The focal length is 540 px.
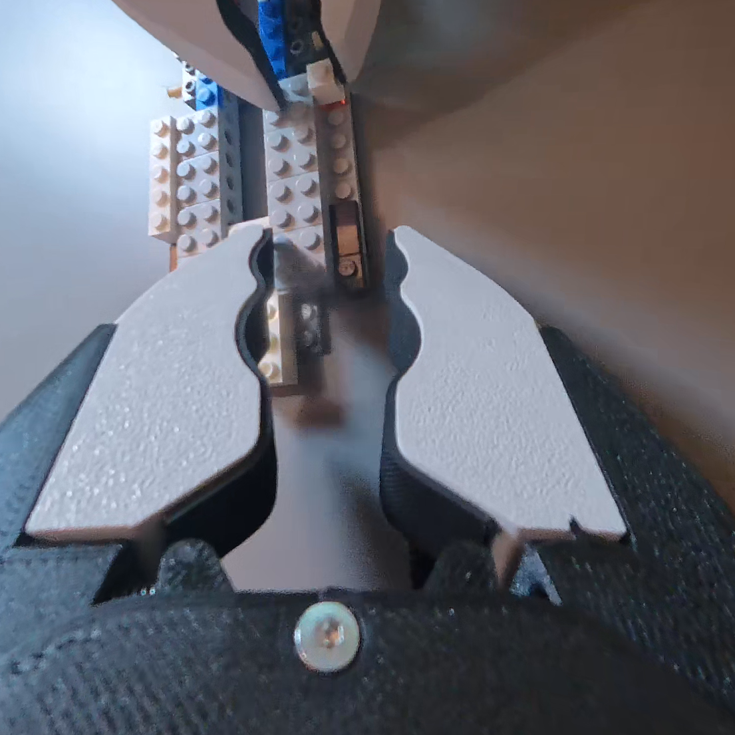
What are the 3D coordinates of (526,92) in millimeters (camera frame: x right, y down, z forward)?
(44, -77, 140)

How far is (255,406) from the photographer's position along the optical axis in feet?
0.26

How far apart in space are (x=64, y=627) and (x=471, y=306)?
0.248 ft

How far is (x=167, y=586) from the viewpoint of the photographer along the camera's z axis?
61 mm

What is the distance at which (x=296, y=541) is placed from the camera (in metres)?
0.16

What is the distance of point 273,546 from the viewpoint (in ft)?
0.52

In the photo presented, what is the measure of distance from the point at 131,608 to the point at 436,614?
2.9 centimetres

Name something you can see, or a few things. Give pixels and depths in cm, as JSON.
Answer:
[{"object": "grey table", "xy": [39, 80], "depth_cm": 20.7}, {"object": "lego build", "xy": [294, 170], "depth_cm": 14.4}]

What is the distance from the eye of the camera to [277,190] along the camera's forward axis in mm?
143

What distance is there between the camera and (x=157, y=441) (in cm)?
7.4

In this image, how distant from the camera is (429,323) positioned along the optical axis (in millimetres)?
96

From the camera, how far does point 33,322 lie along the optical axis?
0.20 metres

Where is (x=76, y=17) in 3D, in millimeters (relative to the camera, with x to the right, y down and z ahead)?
(-127, -153, 202)
